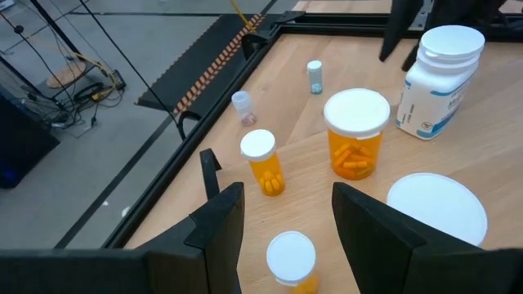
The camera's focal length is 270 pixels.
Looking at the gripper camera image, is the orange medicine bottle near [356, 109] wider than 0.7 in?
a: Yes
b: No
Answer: a
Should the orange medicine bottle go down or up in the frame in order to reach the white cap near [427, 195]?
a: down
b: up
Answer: a
